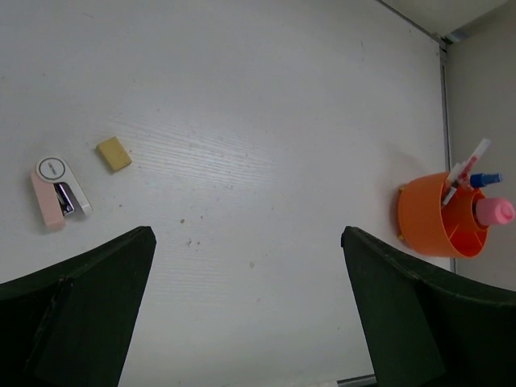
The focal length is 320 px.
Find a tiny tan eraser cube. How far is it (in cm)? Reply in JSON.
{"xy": [111, 149], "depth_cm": 33.0}
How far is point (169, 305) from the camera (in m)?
0.351
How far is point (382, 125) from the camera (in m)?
0.587
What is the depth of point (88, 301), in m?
0.093
